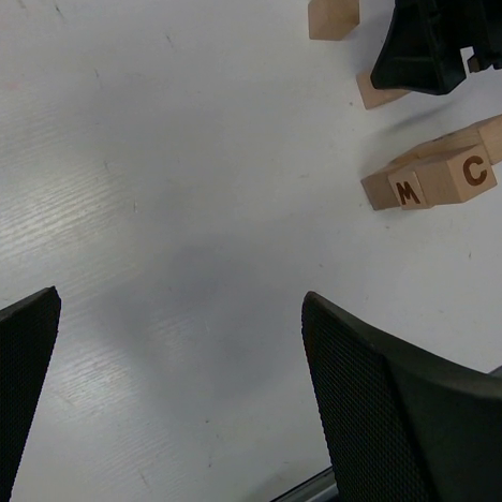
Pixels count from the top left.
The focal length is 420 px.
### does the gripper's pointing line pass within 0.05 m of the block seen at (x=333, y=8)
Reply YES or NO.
NO

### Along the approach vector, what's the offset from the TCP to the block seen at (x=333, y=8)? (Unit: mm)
272 mm

